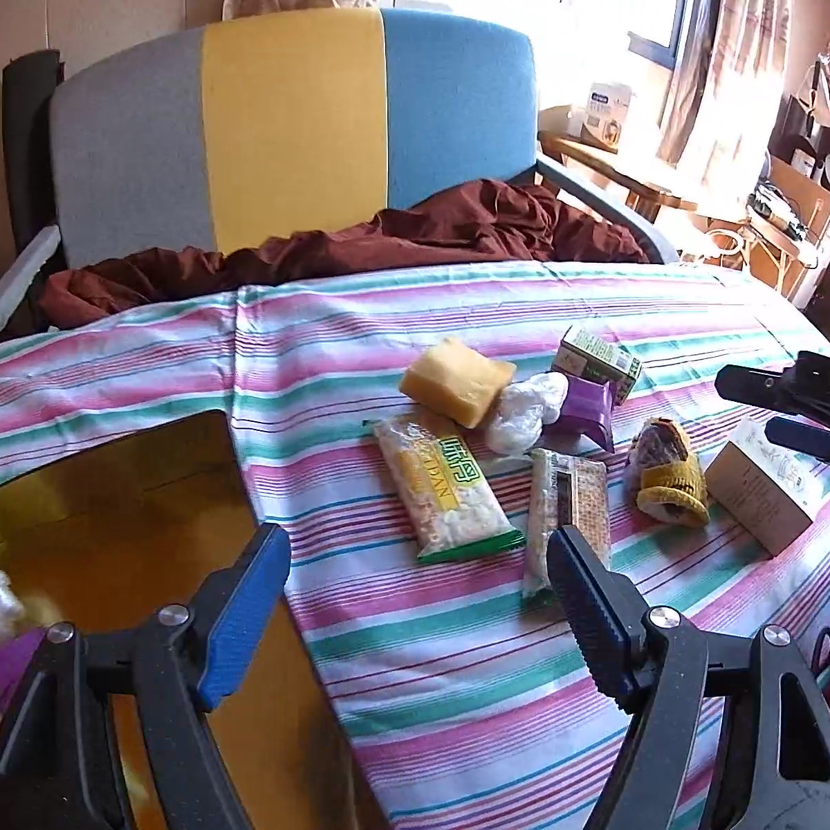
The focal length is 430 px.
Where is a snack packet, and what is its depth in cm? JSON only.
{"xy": [452, 506], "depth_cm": 22.7}
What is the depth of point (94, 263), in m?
0.69
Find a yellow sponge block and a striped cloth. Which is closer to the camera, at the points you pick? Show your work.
Yellow sponge block: at (452, 378), depth: about 25.6 cm
Striped cloth: at (467, 703), depth: about 17.0 cm
Depths: 17.0 < 25.6
Closer: striped cloth
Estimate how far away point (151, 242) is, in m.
0.71
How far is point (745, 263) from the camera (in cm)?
129.3
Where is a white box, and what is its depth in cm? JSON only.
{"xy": [756, 478], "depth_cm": 22.9}
